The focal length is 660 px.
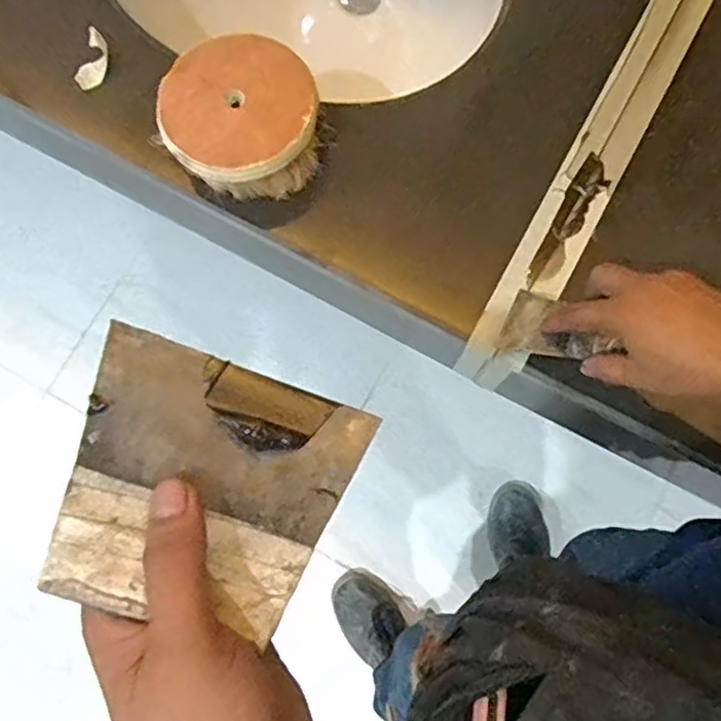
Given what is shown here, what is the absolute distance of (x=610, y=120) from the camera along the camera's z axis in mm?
603

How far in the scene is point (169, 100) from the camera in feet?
1.843

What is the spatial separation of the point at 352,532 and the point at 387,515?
8.2 cm

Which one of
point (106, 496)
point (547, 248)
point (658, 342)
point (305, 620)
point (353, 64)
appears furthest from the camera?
point (305, 620)

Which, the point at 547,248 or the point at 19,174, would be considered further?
the point at 19,174

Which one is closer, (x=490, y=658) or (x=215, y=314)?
(x=490, y=658)

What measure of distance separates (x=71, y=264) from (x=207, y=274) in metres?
0.314

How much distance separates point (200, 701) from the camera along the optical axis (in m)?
0.212

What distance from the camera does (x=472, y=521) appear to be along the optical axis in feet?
4.389

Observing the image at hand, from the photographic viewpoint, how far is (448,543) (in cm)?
133.1

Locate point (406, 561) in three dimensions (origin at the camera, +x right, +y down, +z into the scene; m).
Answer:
(0.093, 0.409, 1.344)

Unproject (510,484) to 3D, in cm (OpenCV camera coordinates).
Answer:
(30.9, 25.4, 135.4)

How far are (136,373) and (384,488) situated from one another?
1.172 m

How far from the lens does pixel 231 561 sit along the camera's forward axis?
0.248 meters

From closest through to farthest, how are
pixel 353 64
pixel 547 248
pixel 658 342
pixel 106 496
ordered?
pixel 106 496, pixel 658 342, pixel 547 248, pixel 353 64

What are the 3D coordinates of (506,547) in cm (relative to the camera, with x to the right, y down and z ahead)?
(27.9, 35.8, 126.0)

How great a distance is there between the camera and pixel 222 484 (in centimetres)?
25.4

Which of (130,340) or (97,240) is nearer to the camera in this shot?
(130,340)

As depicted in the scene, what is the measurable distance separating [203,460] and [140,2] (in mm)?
753

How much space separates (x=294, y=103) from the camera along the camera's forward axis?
1.828 feet

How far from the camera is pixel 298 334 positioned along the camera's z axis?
147.5 centimetres

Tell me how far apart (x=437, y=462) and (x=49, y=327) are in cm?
90.5

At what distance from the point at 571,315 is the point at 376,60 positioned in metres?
0.537
